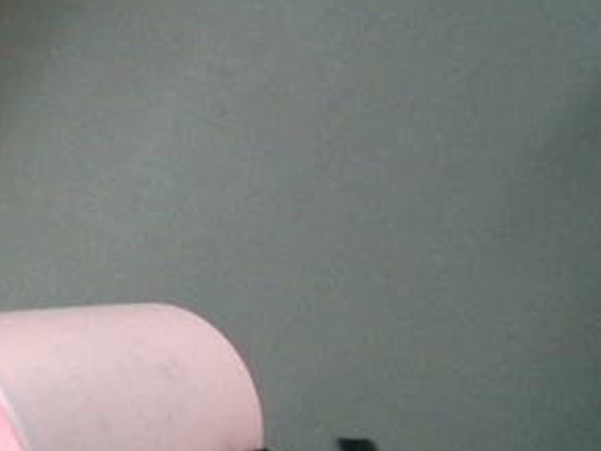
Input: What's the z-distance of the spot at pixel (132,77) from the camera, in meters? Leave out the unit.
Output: 0.57
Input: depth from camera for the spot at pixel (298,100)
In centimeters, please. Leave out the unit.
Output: 54
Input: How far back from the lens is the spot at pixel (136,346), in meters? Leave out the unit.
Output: 0.16
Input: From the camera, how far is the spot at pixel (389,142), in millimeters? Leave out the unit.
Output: 538
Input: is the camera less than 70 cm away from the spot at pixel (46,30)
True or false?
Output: True
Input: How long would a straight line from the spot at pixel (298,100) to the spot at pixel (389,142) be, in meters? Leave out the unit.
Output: 0.07
